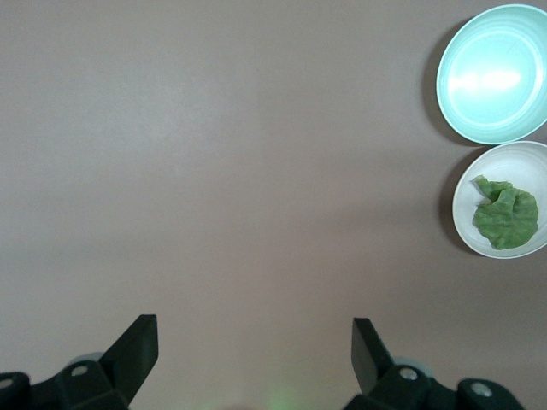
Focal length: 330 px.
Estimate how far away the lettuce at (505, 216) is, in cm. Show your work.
Real span ~ 11.9 cm
Edge pixels: (504, 181), (506, 249)
Apparent span = sqrt((506 - 504)**2 + (249 - 181)**2) = 68 px
Distance from the camera = focal length * real span / apparent span = 330 * 11.9 / 68 = 57.8 cm
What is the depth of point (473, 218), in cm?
57.0
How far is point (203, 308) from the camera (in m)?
0.622
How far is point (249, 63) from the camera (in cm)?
52.1
